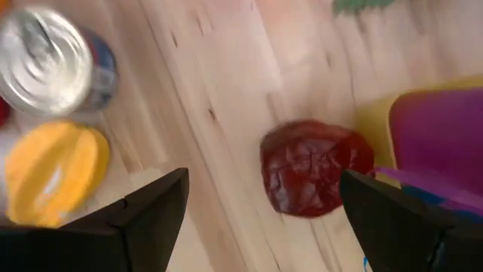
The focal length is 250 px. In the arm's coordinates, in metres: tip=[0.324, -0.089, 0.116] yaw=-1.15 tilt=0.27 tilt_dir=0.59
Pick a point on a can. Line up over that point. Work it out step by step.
Can: at (59, 74)
Where the gripper would land: (260, 149)
Gap right in the image ≈ -0.161 m
Gap up in the image ≈ 0.060 m
Image right, in the arm's axes = (cos(yaw), sin(yaw)) = (cos(-1.15), sin(-1.15)) = (0.408, -0.913)
Image up, in the arm's axes = (-sin(yaw), cos(yaw)) = (0.913, 0.408)
Move = gap right · image right + gap up · image up = -0.161 · (0.408, -0.913) + 0.060 · (0.913, 0.408) = (-0.011, 0.171) m
Target = tip + move = (0.324, -0.089) + (-0.011, 0.171) = (0.313, 0.082) m
Length of the move = √((-0.011)² + 0.171²) = 0.171 m
Lined up before moving (within 0.02 m)? 0.171 ≥ 0.02, so no
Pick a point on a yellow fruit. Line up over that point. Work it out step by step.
Yellow fruit: at (57, 159)
Where the gripper would land: (260, 149)
Gap right in the image ≈ -0.166 m
Gap up in the image ≈ -0.008 m
Image right, in the arm's axes = (cos(yaw), sin(yaw)) = (cos(-1.15), sin(-1.15)) = (0.408, -0.913)
Image up, in the arm's axes = (-sin(yaw), cos(yaw)) = (0.913, 0.408)
Move = gap right · image right + gap up · image up = -0.166 · (0.408, -0.913) + (-0.008) · (0.913, 0.408) = (-0.075, 0.148) m
Target = tip + move = (0.324, -0.089) + (-0.075, 0.148) = (0.249, 0.059) m
Length of the move = √((-0.075)² + 0.148²) = 0.166 m
Lined up before moving (within 0.02 m)? 0.166 ≥ 0.02, so no
